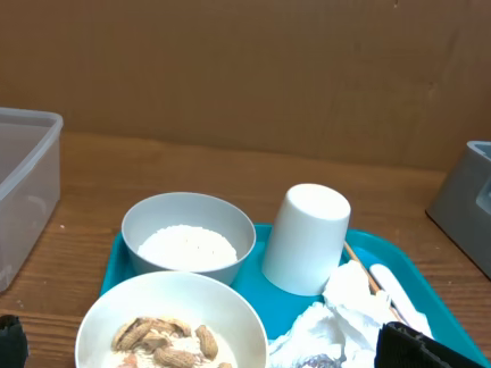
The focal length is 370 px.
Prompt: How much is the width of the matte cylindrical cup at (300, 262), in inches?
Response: The width of the matte cylindrical cup at (300, 262) is 2.5 inches.

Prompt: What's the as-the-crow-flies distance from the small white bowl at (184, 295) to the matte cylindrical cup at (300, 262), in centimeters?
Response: The small white bowl at (184, 295) and the matte cylindrical cup at (300, 262) sit about 11.0 centimeters from each other.

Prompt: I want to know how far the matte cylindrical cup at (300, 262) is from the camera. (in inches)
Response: The camera sees the matte cylindrical cup at (300, 262) at a depth of 12.8 inches.

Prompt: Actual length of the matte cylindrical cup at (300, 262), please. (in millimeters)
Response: Physically, the matte cylindrical cup at (300, 262) is about 101 millimeters in length.

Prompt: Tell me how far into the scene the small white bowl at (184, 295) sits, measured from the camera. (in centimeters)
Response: From the viewpoint of this photo, the small white bowl at (184, 295) is 28.2 centimeters away.

